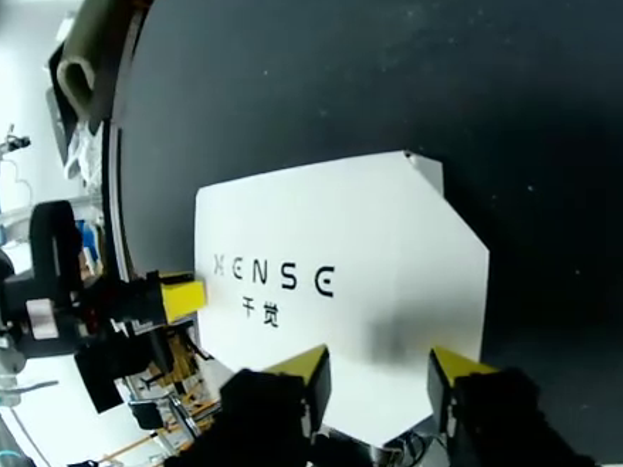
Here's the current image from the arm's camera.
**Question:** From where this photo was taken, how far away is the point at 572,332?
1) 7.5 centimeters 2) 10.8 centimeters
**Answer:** 2) 10.8 centimeters

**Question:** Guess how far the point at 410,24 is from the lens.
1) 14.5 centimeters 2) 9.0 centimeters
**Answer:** 1) 14.5 centimeters

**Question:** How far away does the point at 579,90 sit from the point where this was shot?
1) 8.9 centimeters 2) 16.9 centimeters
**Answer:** 1) 8.9 centimeters

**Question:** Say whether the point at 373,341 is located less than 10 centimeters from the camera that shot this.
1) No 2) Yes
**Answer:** 1) No

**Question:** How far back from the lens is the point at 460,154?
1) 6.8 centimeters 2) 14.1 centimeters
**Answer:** 2) 14.1 centimeters

